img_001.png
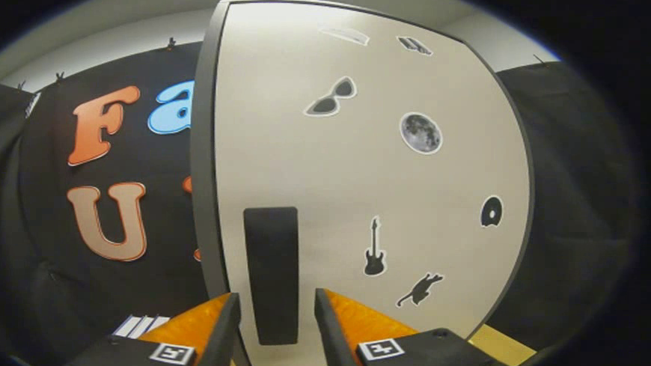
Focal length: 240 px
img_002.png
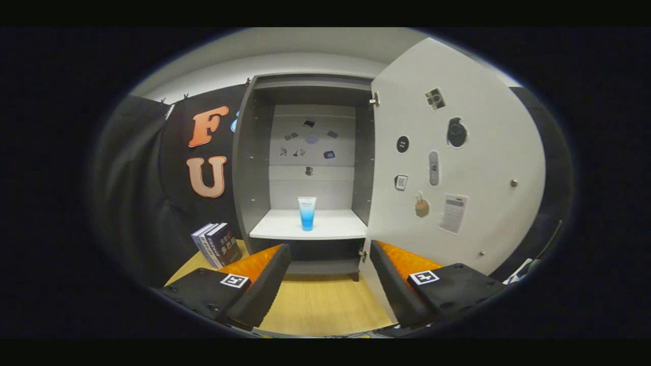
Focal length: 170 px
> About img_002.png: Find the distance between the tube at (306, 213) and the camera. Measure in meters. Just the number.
0.498
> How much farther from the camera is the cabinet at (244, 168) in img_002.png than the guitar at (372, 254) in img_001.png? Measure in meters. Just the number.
0.251
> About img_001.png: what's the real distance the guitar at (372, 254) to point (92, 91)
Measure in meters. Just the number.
1.198
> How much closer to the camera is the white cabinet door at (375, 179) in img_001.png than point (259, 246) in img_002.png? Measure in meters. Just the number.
0.359
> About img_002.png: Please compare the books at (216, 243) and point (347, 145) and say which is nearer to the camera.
books at (216, 243)
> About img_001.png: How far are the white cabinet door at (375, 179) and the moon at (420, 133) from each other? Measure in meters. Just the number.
0.065
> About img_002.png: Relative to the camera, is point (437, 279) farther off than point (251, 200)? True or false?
false
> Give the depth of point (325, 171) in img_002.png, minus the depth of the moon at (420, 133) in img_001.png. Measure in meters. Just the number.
0.527
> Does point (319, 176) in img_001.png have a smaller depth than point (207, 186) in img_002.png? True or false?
true
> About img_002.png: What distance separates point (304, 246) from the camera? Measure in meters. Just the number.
0.769
